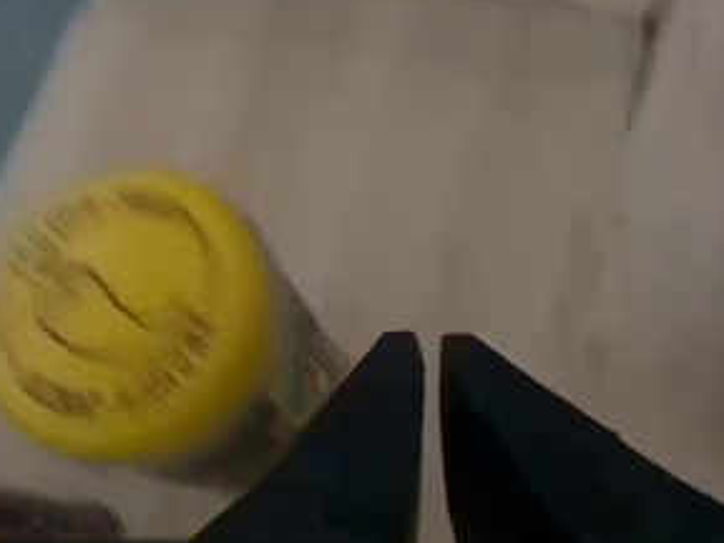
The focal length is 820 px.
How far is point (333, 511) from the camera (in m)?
0.06
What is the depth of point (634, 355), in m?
0.36
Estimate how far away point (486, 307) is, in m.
0.23
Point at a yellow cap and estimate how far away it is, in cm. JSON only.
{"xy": [129, 333], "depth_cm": 12.2}
